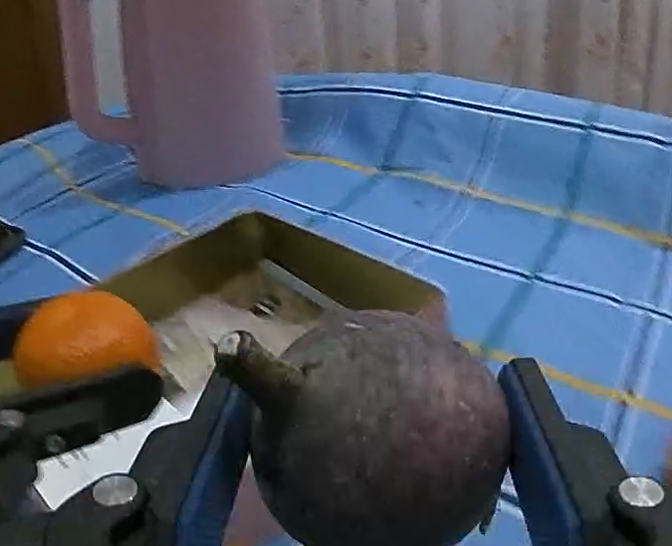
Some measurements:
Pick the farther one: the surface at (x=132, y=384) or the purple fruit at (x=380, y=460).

The surface at (x=132, y=384)

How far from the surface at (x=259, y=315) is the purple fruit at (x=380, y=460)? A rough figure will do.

26 centimetres

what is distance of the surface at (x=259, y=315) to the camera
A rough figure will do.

35 centimetres

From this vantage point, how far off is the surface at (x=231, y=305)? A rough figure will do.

36 centimetres

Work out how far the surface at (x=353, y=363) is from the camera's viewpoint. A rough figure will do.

11 centimetres

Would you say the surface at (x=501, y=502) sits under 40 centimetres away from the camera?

Yep

